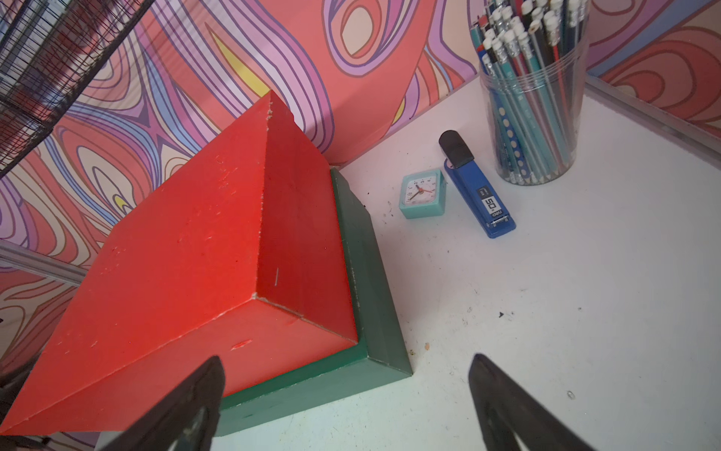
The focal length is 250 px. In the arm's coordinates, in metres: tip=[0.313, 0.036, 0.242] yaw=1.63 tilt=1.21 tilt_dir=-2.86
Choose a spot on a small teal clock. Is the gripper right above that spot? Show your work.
Small teal clock: at (424, 185)
Spot straight below the gripper: (469, 418)
Error right in the image ~ 0.017 m (measured parallel to the ground, though from here the point appears left of the landing spot)
Error up in the image ~ 0.271 m
Image right, in the arm's axes = (cos(yaw), sin(yaw)) = (cos(1.63), sin(1.63)) = (-0.059, 0.998)
Image up, in the arm's axes = (-sin(yaw), cos(yaw)) = (-0.998, -0.059)
Move = error right * image right + error up * image up = 0.017 * (-0.059, 0.998) + 0.271 * (-0.998, -0.059) = (-0.271, 0.001) m
Target = tip + move = (0.313, 0.036) + (-0.271, 0.001) = (0.042, 0.037) m
Distance to move = sqrt((-0.271)**2 + 0.001**2) = 0.271 m
Lined up (within 0.02 m)? 0.271 >= 0.02, so no
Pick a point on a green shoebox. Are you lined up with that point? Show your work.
Green shoebox: at (374, 363)
Spot straight below the gripper: (469, 418)
Error right in the image ~ -0.054 m
Error up in the image ~ 0.033 m
Image right, in the arm's axes = (cos(yaw), sin(yaw)) = (cos(1.63), sin(1.63)) = (-0.059, 0.998)
Image up, in the arm's axes = (-sin(yaw), cos(yaw)) = (-0.998, -0.059)
Move = error right * image right + error up * image up = -0.054 * (-0.059, 0.998) + 0.033 * (-0.998, -0.059) = (-0.030, -0.056) m
Target = tip + move = (0.313, 0.036) + (-0.030, -0.056) = (0.283, -0.020) m
Distance to move = sqrt((-0.030)**2 + (-0.056)**2) = 0.064 m
Lined up (within 0.02 m)? 0.064 >= 0.02, so no
